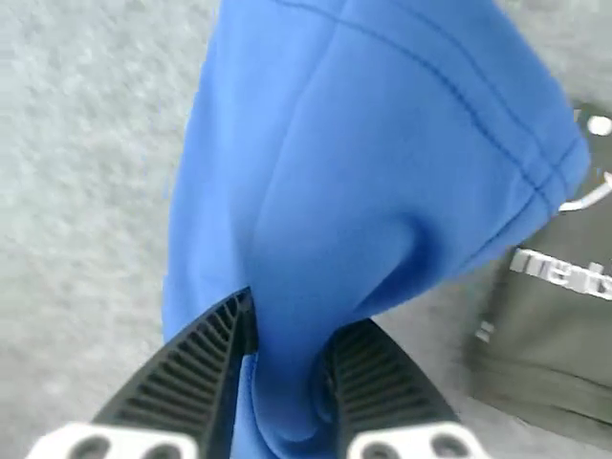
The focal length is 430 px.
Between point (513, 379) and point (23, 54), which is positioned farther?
point (23, 54)

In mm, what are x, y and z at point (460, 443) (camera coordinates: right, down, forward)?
(25, 37, 75)

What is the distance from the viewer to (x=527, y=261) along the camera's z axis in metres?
0.23

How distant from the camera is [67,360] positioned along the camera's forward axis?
0.881 feet

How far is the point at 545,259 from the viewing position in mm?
234

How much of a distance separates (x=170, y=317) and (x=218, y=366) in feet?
0.52

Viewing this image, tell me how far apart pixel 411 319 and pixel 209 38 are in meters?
0.21

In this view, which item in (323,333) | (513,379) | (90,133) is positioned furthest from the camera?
(90,133)

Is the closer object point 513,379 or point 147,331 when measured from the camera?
point 513,379

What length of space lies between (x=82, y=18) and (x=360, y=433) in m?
0.29

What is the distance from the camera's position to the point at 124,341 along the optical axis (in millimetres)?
266

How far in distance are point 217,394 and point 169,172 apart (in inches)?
7.75

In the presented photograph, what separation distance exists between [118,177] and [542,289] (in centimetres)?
25.3

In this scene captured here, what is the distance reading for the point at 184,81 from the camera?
0.850 ft

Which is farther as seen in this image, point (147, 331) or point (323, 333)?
point (147, 331)

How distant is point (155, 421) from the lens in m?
0.08

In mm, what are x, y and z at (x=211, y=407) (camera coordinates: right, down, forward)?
(-21, 36, 87)

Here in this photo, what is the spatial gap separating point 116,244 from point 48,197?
51 millimetres

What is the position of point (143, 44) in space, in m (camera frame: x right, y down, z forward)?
(-0.103, -0.111, 0.260)

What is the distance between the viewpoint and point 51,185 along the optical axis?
0.27m

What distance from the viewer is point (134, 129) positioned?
0.26m

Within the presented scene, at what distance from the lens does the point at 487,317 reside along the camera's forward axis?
0.25 metres

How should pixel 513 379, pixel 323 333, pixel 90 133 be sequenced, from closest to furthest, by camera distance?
pixel 323 333 < pixel 513 379 < pixel 90 133
